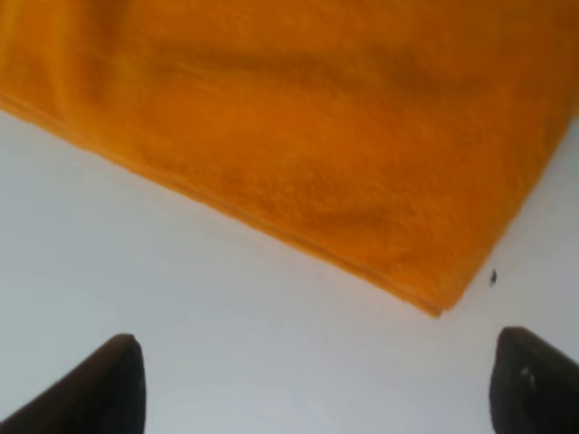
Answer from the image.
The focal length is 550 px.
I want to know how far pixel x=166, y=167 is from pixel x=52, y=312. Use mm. 90mm.
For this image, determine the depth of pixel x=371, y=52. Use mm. 237mm.
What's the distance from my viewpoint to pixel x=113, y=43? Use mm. 251mm.
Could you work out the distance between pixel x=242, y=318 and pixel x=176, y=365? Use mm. 38mm.
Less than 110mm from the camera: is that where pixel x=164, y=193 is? Nope.
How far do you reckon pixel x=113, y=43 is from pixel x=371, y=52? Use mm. 116mm.
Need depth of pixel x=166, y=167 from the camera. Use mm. 251mm.
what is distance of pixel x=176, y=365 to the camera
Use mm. 255mm.
